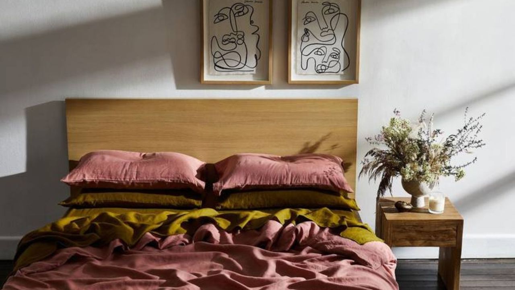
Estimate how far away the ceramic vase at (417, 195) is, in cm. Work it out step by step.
Endpoints: (401, 186), (434, 186)
Real size ≈ 17.1 cm
Apparent size = 434 - 401 = 33 px
Focal length ≈ 660 px
Distance from the camera = focal length * real size / apparent size = 660 * 17.1 / 33 = 342.0 cm
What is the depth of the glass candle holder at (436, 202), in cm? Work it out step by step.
Endpoints: (436, 191), (436, 213)
Real size ≈ 11.8 cm
Apparent size = 213 - 191 = 22 px
Distance from the camera = focal length * real size / apparent size = 660 * 11.8 / 22 = 354.0 cm
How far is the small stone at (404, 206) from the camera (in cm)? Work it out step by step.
Endpoints: (394, 205), (412, 207)
Real size ≈ 10.0 cm
Apparent size = sqrt((412 - 394)^2 + (207 - 205)^2) = 18 px
Distance from the camera = focal length * real size / apparent size = 660 * 10.0 / 18 = 366.7 cm
